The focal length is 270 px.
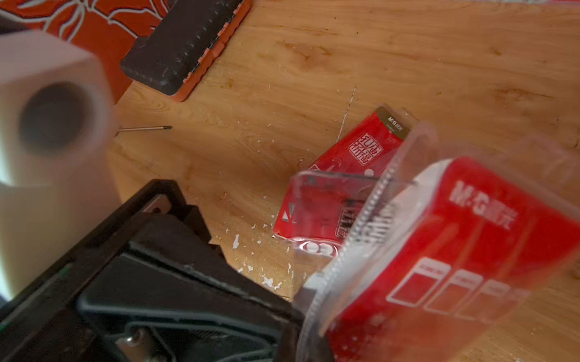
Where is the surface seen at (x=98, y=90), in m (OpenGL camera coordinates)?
(-0.060, 0.027, -0.089)

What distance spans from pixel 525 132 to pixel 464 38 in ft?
0.54

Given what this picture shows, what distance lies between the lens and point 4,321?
0.309 ft

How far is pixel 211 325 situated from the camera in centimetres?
9.7

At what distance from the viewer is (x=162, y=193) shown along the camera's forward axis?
13.3 cm

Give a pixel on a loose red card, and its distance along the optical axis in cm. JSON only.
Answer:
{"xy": [345, 157], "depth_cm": 38.3}

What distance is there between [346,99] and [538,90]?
246 millimetres

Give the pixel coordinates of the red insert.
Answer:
(483, 232)

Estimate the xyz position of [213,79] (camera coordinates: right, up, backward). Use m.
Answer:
(-0.156, 0.192, -0.568)

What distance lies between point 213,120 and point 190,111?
6.9 centimetres

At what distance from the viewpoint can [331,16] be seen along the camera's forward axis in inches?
20.29

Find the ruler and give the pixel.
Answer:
(370,215)

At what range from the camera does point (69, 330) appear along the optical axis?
9.8cm

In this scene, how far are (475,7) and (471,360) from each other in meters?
0.45

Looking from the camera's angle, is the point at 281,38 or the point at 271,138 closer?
the point at 271,138

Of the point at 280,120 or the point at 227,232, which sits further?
the point at 280,120

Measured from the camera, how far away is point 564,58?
0.33 meters

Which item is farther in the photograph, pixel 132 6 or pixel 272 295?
pixel 132 6

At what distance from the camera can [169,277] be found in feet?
0.34

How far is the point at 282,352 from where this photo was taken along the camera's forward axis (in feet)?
0.26
